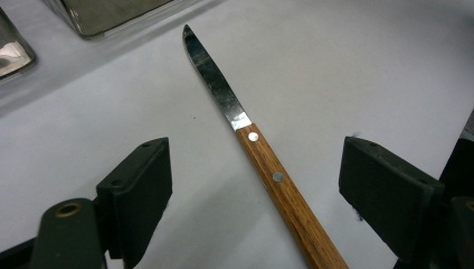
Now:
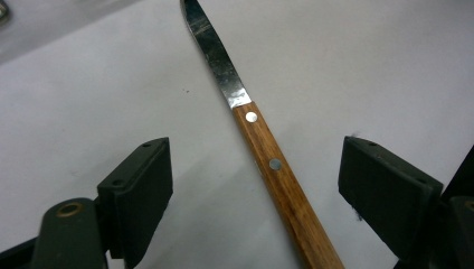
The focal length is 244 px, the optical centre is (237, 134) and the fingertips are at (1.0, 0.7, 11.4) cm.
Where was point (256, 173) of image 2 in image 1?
[261, 185]
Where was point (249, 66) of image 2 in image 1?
[248, 93]
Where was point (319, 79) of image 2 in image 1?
[310, 100]
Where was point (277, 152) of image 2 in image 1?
[279, 166]
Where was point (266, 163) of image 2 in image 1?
[270, 176]
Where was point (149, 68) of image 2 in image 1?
[159, 99]
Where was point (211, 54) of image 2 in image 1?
[214, 84]
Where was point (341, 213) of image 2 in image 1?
[342, 214]
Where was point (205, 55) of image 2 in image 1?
[208, 85]
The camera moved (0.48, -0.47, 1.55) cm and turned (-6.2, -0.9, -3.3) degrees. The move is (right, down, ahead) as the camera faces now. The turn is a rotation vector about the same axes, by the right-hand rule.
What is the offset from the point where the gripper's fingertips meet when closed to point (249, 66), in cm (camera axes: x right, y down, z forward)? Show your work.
In image 1: (248, 93)
Lens distortion: small
With the camera's turn undone = (248, 93) rotated by (6.2, 0.9, 3.3) degrees = (255, 66)
Parallax in x = 255 - 249 = 6 px, too small to triangulate
Estimated depth ≈ 15.3 cm
Right of the camera = (x - centre x) × depth / focal length = (249 - 237) × 15.3 / 244 = 0.8 cm
Down from the camera = (y - centre y) × depth / focal length = (66 - 134) × 15.3 / 244 = -4.3 cm
From the fingertips = (right, down, depth) - fingertips = (0.8, -4.3, 15.3) - (1.0, 0.7, 11.4) = (-0.2, -5.0, 3.9) cm
Between the fingers? no
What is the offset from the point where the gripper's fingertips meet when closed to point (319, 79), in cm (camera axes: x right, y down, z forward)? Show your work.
In image 1: (310, 100)
Lens distortion: small
With the camera's turn undone = (310, 100) rotated by (6.2, 0.9, 3.3) degrees = (318, 77)
Parallax in y = 77 - 79 = -2 px, too small to triangulate
Estimated depth ≈ 15.7 cm
Right of the camera = (x - centre x) × depth / focal length = (319 - 237) × 15.7 / 244 = 5.3 cm
Down from the camera = (y - centre y) × depth / focal length = (79 - 134) × 15.7 / 244 = -3.5 cm
From the fingertips = (right, down, depth) - fingertips = (5.3, -3.5, 15.7) - (1.0, 0.7, 11.4) = (4.3, -4.2, 4.3) cm
Between the fingers? no
